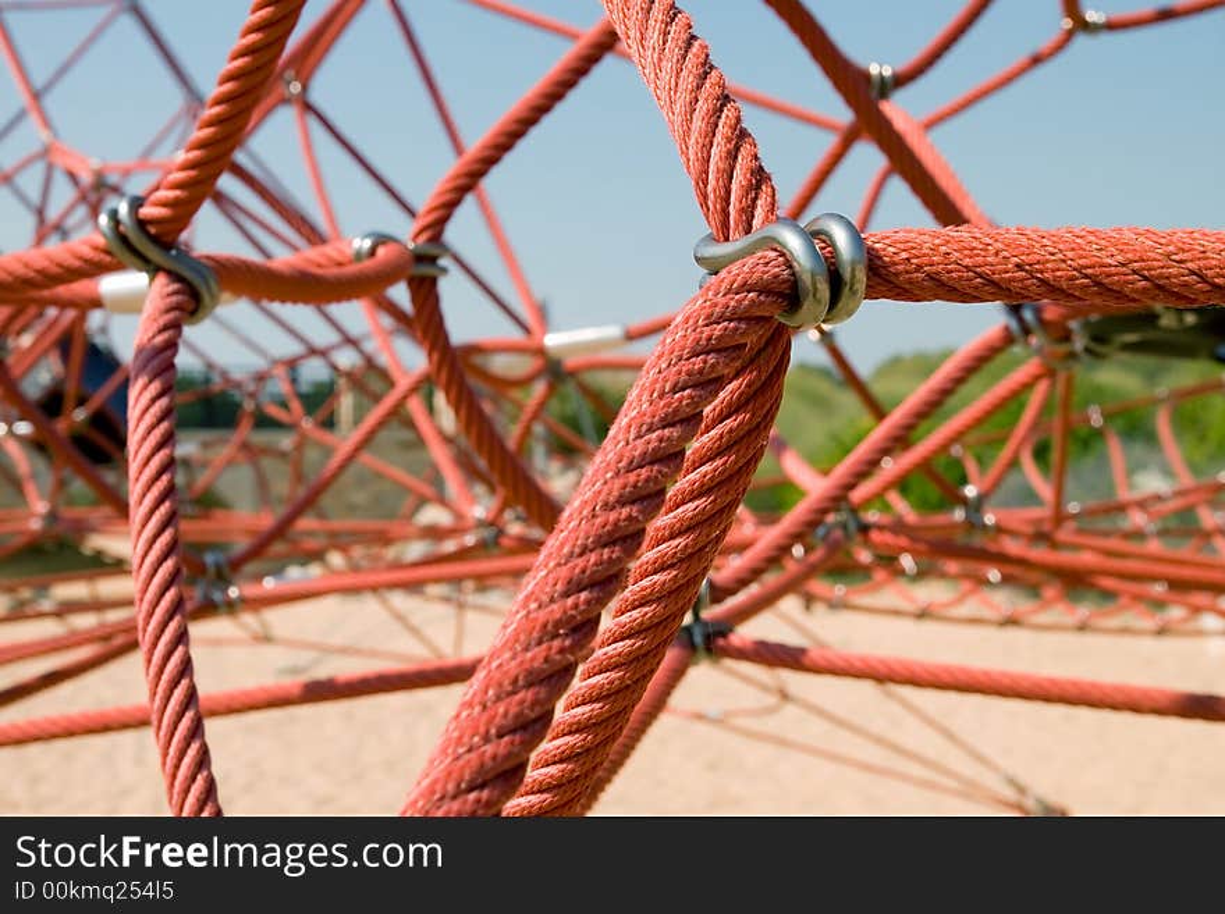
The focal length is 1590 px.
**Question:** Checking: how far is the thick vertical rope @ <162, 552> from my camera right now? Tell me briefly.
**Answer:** 59.9 centimeters or so.

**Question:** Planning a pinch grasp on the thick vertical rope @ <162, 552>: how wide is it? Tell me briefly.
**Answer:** 1.7 centimeters wide.

